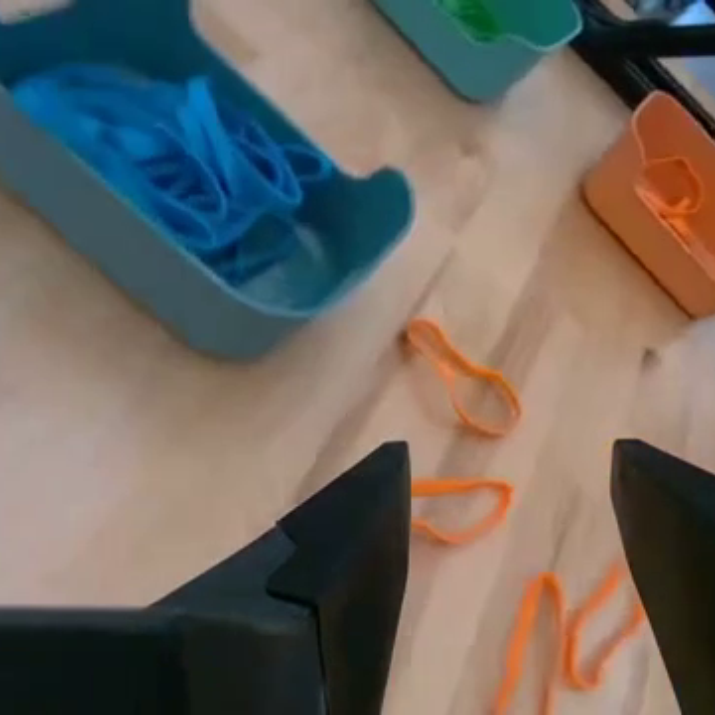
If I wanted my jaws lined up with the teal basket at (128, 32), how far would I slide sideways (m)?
0.142 meters to the left

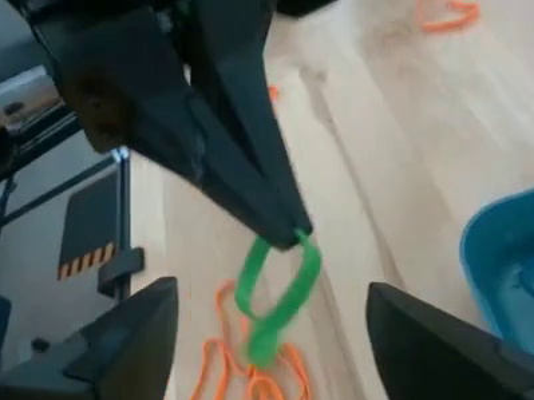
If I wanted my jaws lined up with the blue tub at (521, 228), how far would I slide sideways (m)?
0.143 meters to the right

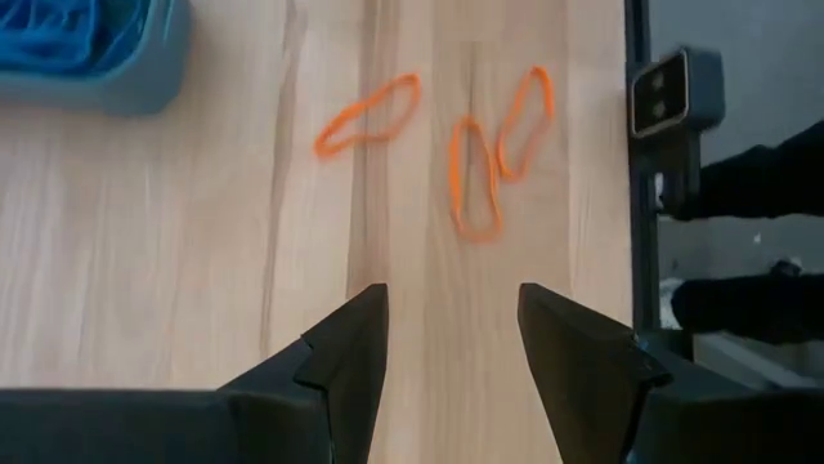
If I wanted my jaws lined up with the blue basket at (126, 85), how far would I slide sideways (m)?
0.146 meters to the left

